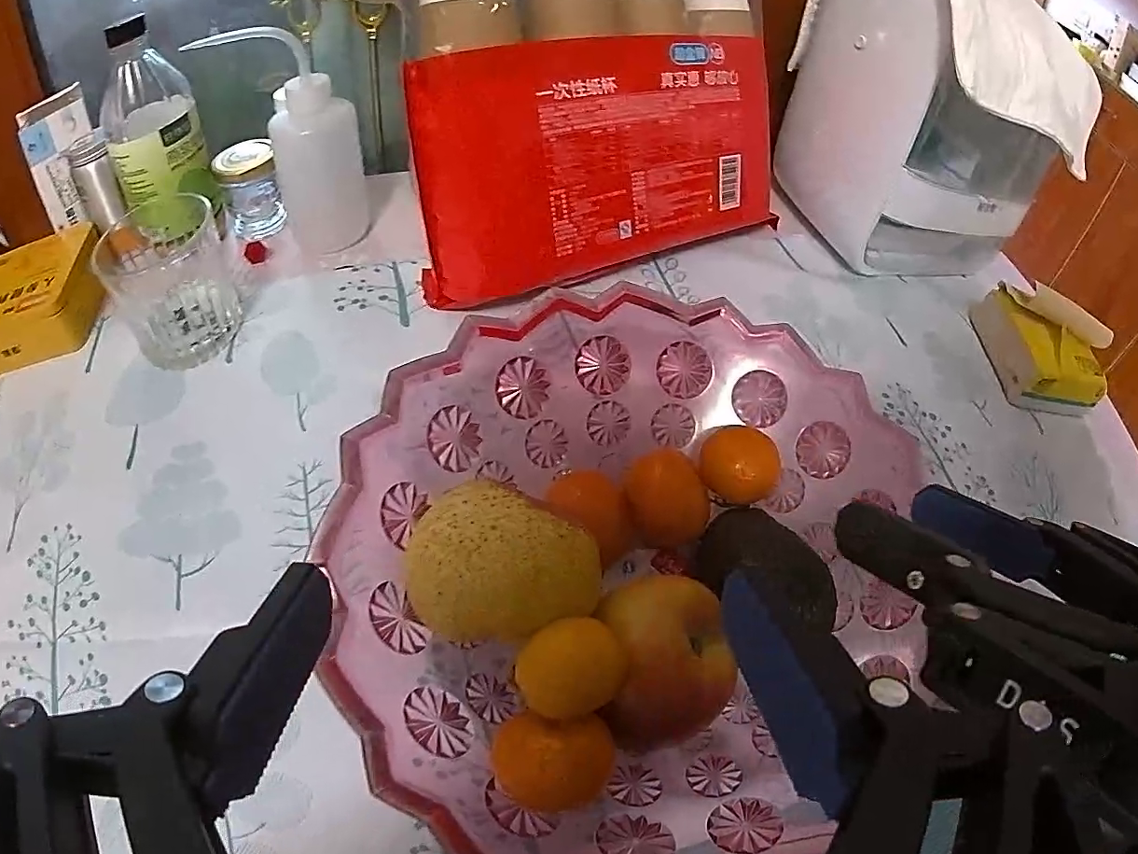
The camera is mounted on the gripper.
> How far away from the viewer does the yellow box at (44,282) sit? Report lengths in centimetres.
About 31 cm
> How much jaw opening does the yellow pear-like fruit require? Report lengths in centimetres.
About 7 cm
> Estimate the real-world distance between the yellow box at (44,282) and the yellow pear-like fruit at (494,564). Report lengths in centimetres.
About 40 cm
